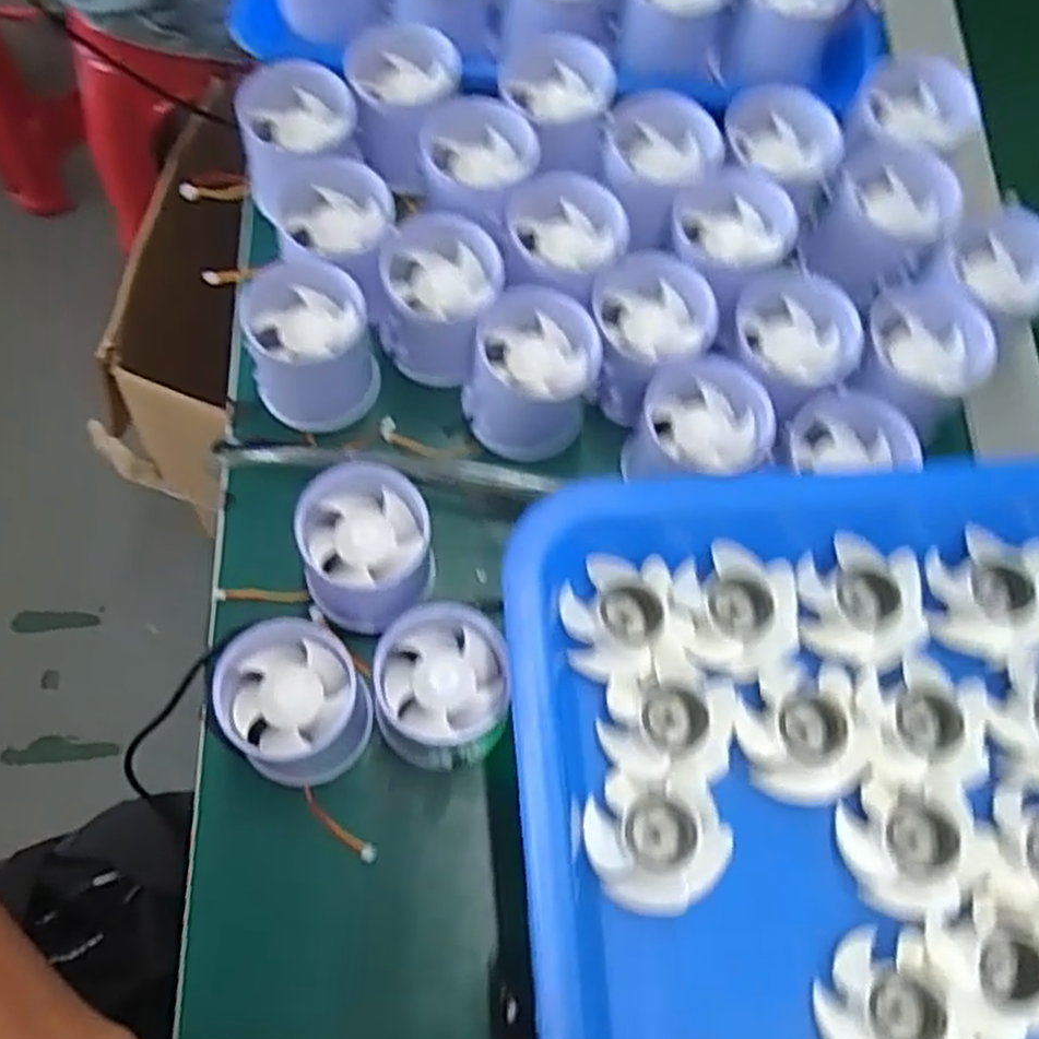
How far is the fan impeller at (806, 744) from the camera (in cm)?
29.1
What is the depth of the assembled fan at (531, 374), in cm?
39.2
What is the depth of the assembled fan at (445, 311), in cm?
39.7
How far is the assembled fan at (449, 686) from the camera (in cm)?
34.6
